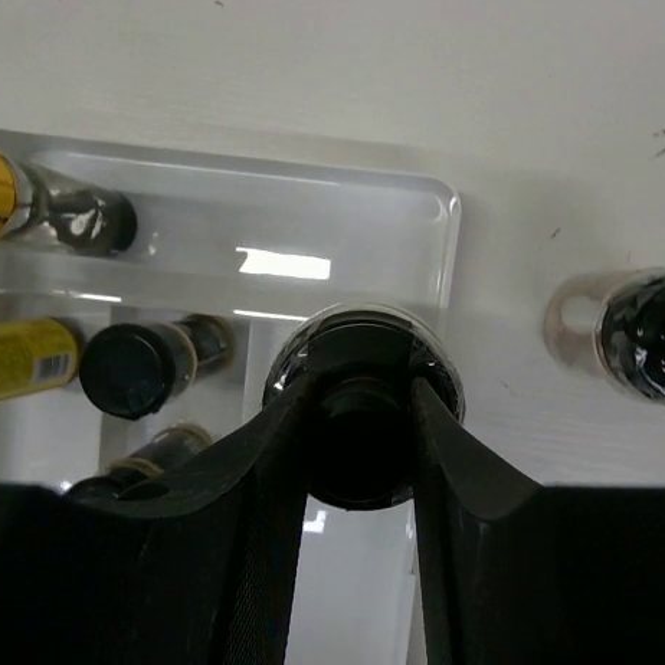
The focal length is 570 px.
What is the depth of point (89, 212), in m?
0.290
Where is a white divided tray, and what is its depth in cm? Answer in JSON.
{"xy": [258, 243], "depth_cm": 34.1}
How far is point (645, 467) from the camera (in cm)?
34.9
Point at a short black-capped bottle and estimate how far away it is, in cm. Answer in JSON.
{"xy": [136, 366], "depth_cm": 23.7}
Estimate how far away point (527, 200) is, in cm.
34.1
